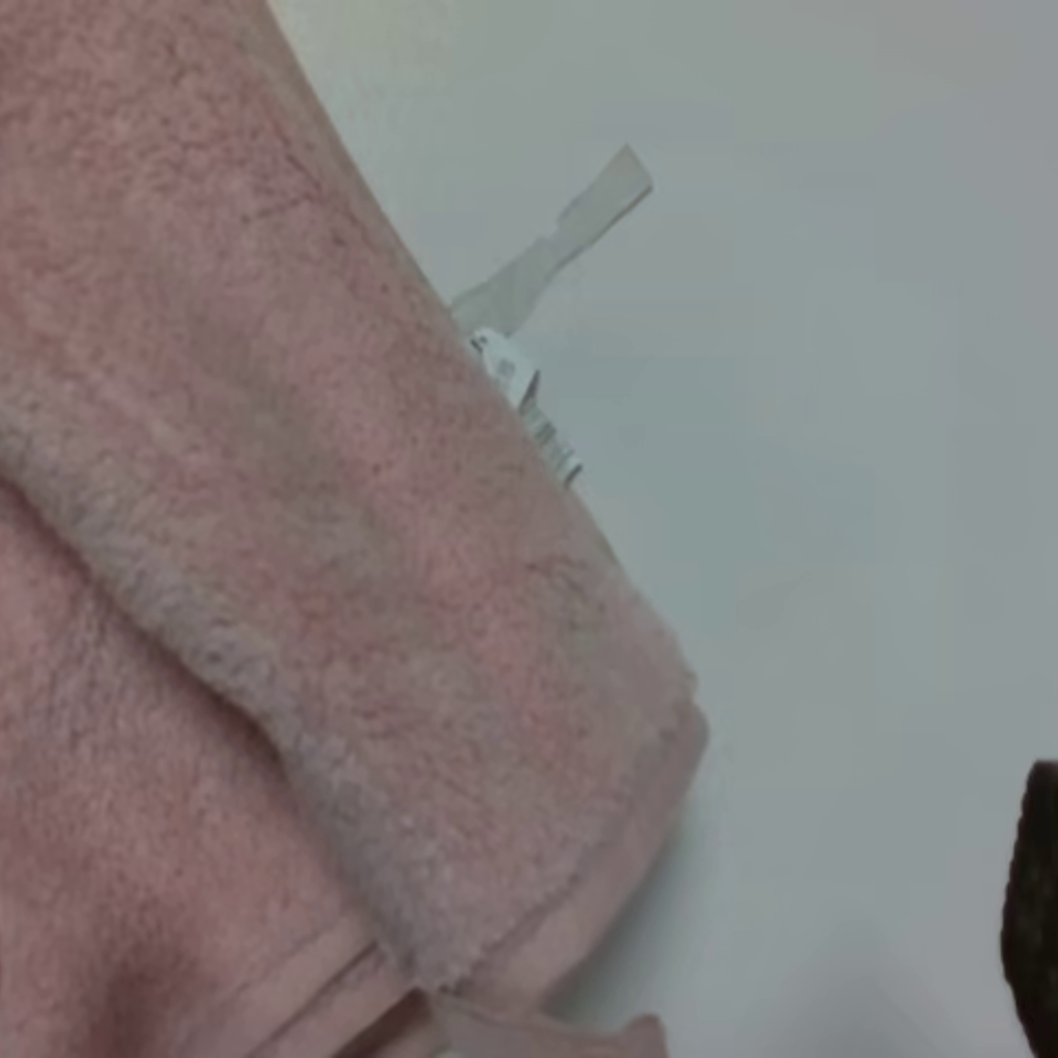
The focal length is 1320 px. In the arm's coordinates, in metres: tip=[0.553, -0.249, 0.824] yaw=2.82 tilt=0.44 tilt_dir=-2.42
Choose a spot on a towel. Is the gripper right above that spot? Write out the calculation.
Towel: pixel (159, 541)
Going straight down, the gripper lands at: (426, 809)
Offset right in the picture ≈ -0.029 m
Offset up in the picture ≈ 0.029 m
Picture right, in the arm's axes = (cos(yaw), sin(yaw)) = (cos(2.82), sin(2.82)) = (-0.949, 0.316)
Picture up, in the arm's axes = (-sin(yaw), cos(yaw)) = (-0.316, -0.949)
Move = offset right * picture right + offset up * picture up = -0.029 * (-0.949, 0.316) + 0.029 * (-0.316, -0.949) = (0.018, -0.037) m
Goal = tip + move = (0.553, -0.249) + (0.018, -0.037) = (0.571, -0.286) m
Length of the move = sqrt(0.018^2 + (-0.037)^2) = 0.041 m
Lined up (within 0.02 m)? 0.041 >= 0.02, so no
